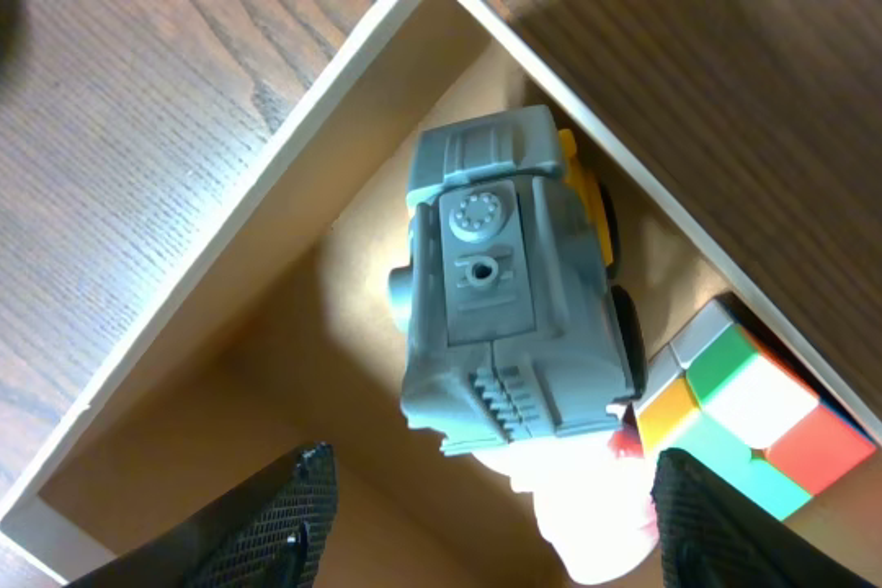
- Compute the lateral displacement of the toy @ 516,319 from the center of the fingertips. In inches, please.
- Right 0.2 inches
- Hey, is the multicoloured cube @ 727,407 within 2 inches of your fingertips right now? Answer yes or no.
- No
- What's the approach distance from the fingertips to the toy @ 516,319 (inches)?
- 1.0 inches
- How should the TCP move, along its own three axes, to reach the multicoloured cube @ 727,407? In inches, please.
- Right 3.0 inches, down 1.4 inches and forward 2.8 inches
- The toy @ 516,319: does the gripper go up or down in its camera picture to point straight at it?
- Up
